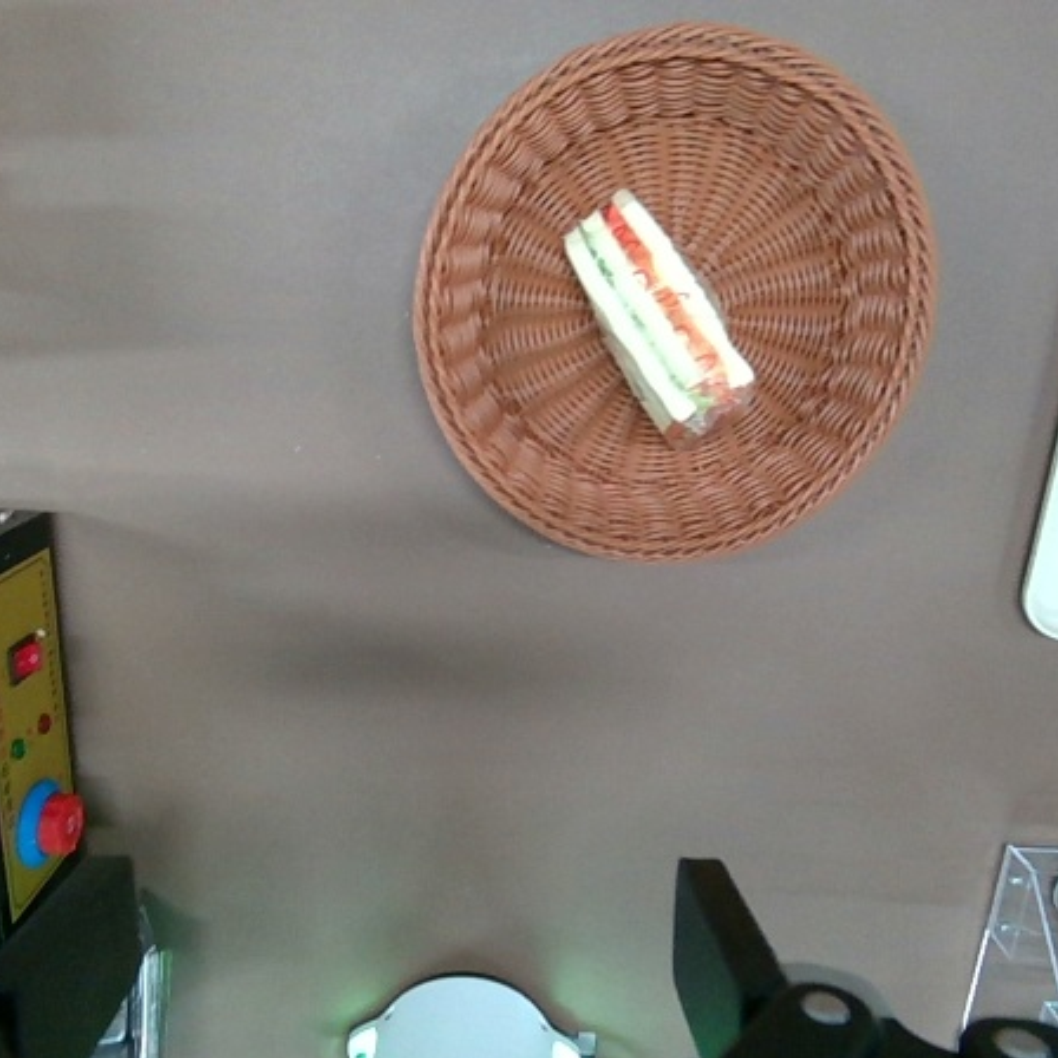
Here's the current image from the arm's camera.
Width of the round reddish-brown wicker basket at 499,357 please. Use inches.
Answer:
11.6
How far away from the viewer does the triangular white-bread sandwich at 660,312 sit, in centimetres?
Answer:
48.6
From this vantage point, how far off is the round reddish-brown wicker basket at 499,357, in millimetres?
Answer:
572
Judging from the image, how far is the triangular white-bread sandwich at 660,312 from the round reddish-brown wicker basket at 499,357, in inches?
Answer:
4.7
